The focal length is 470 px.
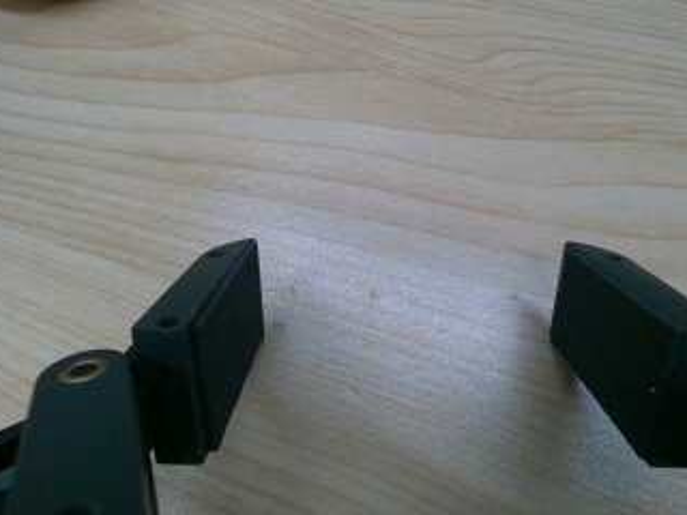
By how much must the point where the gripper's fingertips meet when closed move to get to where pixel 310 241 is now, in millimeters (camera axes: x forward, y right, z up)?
(4, -23, 10)

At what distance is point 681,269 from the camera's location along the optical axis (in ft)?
0.351

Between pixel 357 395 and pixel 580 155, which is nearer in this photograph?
pixel 357 395

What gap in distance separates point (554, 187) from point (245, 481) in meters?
0.101

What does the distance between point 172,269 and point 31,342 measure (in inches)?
1.32

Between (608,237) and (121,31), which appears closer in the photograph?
(608,237)

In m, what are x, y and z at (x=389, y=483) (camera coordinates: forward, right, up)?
(0.089, 0.009, -0.044)

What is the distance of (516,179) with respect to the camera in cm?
12.2

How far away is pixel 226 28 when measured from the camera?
0.157m

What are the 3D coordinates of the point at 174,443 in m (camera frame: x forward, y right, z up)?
(0.067, -0.024, -0.026)

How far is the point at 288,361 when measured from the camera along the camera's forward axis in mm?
102

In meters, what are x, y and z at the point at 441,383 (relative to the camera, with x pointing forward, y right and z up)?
(0.098, 0.021, -0.027)

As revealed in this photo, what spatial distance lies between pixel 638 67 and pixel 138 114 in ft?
0.504

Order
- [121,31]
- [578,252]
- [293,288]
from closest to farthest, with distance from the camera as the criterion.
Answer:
1. [578,252]
2. [293,288]
3. [121,31]

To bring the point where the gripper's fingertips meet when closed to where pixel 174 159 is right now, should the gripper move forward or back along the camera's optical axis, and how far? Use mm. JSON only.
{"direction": "forward", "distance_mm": 19}

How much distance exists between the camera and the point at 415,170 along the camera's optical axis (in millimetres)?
125

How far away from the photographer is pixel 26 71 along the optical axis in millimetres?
151

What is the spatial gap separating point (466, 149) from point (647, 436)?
3.35 inches

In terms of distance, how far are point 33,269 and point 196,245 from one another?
3.9 centimetres

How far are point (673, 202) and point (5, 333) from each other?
165 mm

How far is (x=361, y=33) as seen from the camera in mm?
153

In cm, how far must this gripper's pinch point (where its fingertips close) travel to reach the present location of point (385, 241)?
1.2

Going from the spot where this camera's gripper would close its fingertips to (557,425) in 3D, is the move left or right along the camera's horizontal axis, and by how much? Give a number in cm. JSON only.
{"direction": "right", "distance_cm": 2.8}

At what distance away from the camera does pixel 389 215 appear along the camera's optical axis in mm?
118

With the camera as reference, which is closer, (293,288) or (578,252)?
(578,252)

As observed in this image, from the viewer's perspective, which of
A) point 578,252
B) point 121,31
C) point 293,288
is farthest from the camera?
point 121,31

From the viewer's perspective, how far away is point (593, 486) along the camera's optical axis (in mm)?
86
